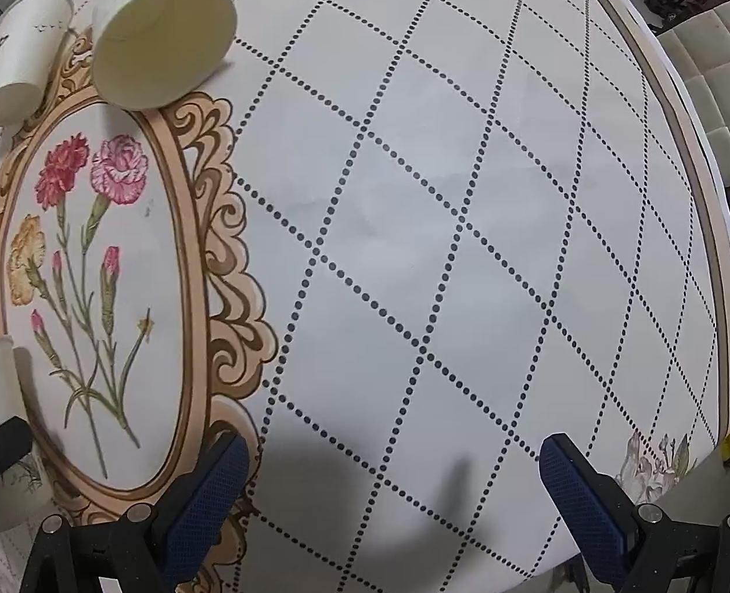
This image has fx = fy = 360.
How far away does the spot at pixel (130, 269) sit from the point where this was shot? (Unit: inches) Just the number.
5.8
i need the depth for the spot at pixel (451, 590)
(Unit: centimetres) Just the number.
15.0
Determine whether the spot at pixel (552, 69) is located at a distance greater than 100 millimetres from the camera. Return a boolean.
true
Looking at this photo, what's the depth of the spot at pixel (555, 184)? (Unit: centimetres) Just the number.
16.5
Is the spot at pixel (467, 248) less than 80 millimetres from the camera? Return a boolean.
false
